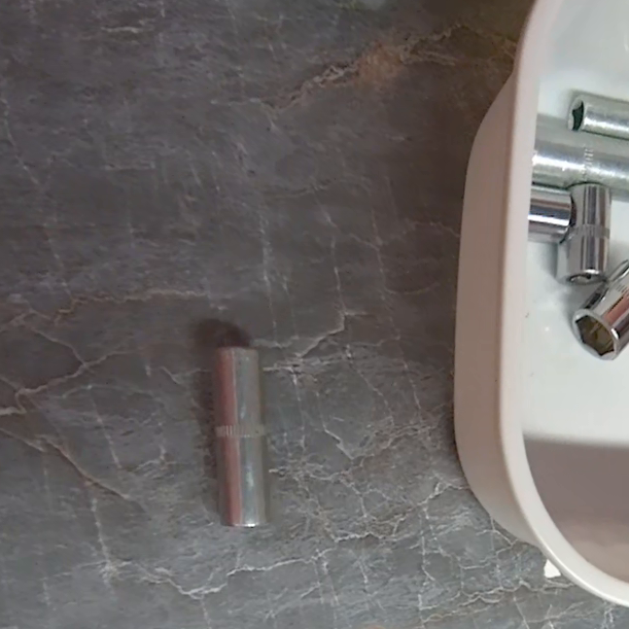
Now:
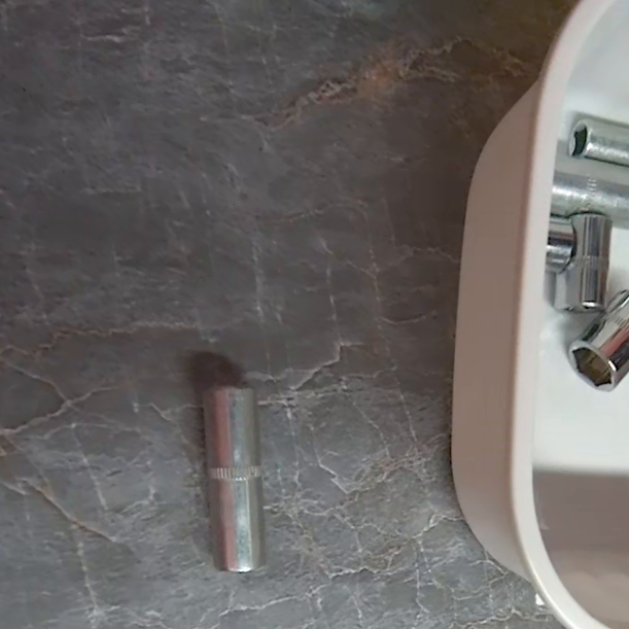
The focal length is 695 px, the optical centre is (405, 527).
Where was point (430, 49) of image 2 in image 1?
[430, 35]
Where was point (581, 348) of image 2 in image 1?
[583, 317]
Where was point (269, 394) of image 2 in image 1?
[275, 361]
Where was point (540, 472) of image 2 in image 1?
[539, 435]
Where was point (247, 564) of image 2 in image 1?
[253, 520]
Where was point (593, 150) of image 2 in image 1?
[590, 125]
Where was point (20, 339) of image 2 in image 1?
[41, 304]
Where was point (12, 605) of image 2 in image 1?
[29, 557]
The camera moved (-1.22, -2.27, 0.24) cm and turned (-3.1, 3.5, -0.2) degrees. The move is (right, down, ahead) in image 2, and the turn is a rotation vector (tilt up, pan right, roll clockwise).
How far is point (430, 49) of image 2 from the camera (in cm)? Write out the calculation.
Same point in image 1: (430, 35)
Lens distortion: small, but non-square pixels can throw off triangulation
Depth ≈ 20.8 cm
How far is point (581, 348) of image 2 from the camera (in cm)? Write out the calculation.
Same point in image 1: (583, 317)
Lens distortion: small, but non-square pixels can throw off triangulation
Depth ≈ 23.2 cm
